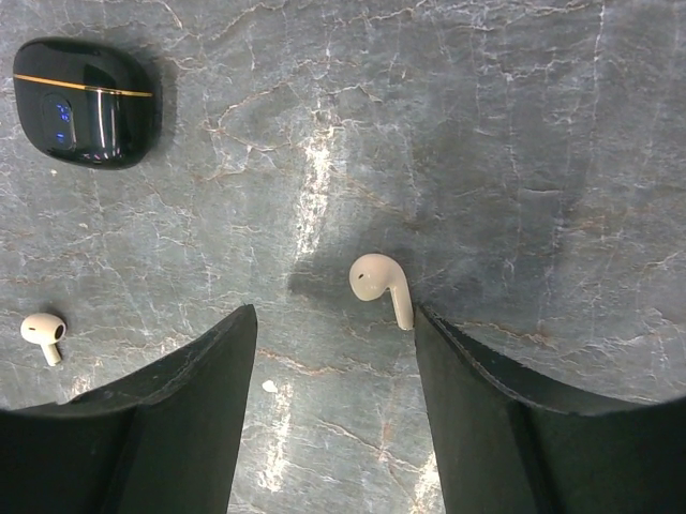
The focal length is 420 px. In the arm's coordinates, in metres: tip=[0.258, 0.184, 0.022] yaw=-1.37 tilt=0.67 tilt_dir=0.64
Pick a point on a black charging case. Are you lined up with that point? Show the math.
Black charging case: at (89, 106)
Going straight down, the gripper lands at: (346, 304)
Error right in the picture: about -0.085 m
Error up in the picture: about 0.072 m
Picture right, in the arm's axes = (cos(yaw), sin(yaw)) = (cos(-1.37), sin(-1.37)) = (0.199, -0.980)
Picture up, in the arm's axes = (-sin(yaw), cos(yaw)) = (0.980, 0.199)
Move = error right * picture right + error up * picture up = -0.085 * (0.199, -0.980) + 0.072 * (0.980, 0.199) = (0.054, 0.098) m
Goal = tip + move = (0.258, 0.184) + (0.054, 0.098) = (0.312, 0.282) m
Distance to move = sqrt(0.054^2 + 0.098^2) = 0.112 m
Lined up (within 0.02 m)? 0.112 >= 0.02, so no
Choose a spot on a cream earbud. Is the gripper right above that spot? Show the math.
Cream earbud: at (375, 272)
Going straight down, the gripper lands at: (346, 304)
Error right in the picture: about 0.014 m
Error up in the picture: about 0.017 m
Picture right, in the arm's axes = (cos(yaw), sin(yaw)) = (cos(-1.37), sin(-1.37)) = (0.199, -0.980)
Picture up, in the arm's axes = (-sin(yaw), cos(yaw)) = (0.980, 0.199)
Move = error right * picture right + error up * picture up = 0.014 * (0.199, -0.980) + 0.017 * (0.980, 0.199) = (0.019, -0.010) m
Goal = tip + move = (0.258, 0.184) + (0.019, -0.010) = (0.277, 0.174) m
Distance to move = sqrt(0.019^2 + (-0.010)^2) = 0.021 m
Lined up (within 0.02 m)? 0.021 >= 0.02, so no
